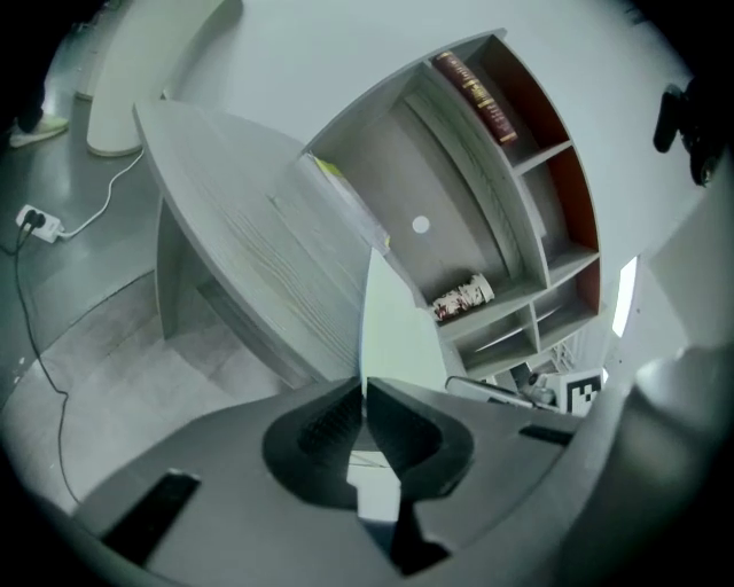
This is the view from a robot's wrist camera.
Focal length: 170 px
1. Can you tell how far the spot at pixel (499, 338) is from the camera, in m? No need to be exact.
Approximately 0.58 meters.
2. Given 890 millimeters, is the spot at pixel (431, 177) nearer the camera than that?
Yes.
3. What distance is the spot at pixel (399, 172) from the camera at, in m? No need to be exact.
Approximately 0.41 meters.
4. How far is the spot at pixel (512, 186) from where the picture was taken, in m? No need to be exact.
Approximately 0.27 meters.
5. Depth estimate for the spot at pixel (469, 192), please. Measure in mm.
Approximately 391 millimeters.
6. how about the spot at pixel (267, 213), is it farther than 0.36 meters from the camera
No.
